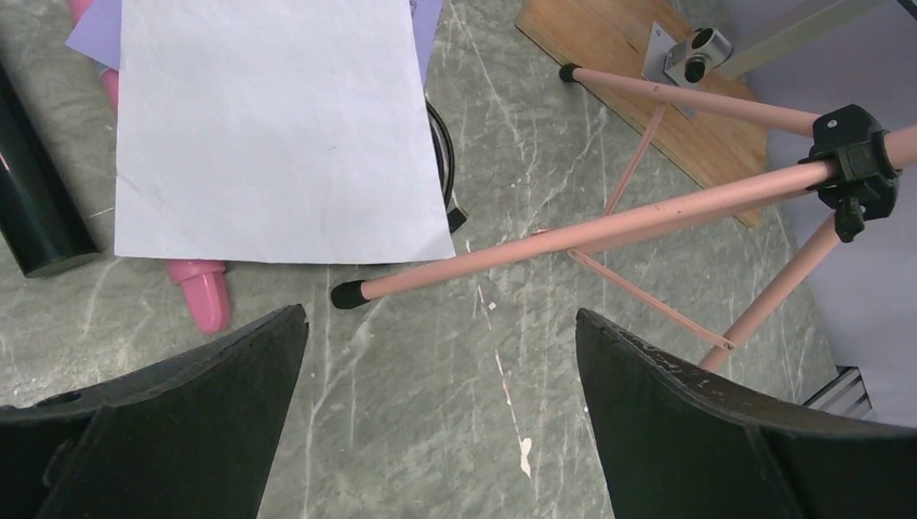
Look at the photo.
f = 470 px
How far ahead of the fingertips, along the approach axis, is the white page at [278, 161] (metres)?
about 0.163 metres
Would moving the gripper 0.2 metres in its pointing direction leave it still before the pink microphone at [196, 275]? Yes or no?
no
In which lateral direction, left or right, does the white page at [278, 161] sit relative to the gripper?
left
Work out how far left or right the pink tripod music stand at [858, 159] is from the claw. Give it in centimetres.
20.2 centimetres to the right
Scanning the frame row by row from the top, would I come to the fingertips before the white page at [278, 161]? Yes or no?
no
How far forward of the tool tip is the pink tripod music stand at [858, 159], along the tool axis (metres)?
about 0.103 metres
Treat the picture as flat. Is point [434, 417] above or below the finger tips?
below
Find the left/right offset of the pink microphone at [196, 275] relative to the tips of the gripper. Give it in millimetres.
153 millimetres to the left
